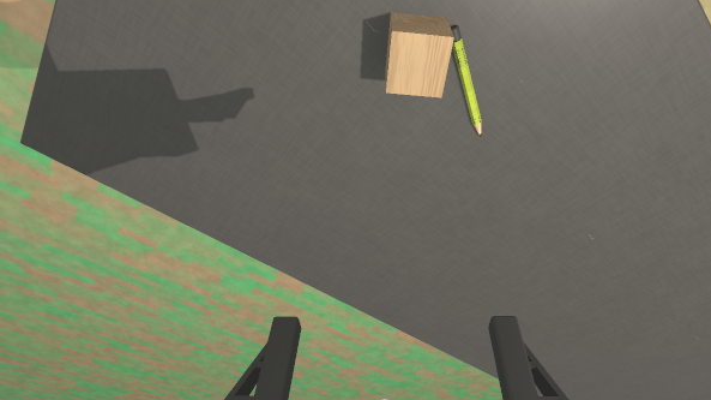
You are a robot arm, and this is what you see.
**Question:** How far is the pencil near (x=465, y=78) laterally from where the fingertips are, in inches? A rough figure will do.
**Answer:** Right by 3 in

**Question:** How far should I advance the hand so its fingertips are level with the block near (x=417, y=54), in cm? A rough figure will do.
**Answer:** About 24 cm

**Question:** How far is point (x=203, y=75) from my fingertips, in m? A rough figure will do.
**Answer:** About 0.33 m

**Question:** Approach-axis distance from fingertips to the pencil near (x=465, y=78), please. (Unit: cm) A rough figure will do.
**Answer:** About 28 cm

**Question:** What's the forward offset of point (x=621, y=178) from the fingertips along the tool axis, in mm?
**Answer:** About 291 mm

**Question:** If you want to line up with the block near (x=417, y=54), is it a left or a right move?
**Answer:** Right

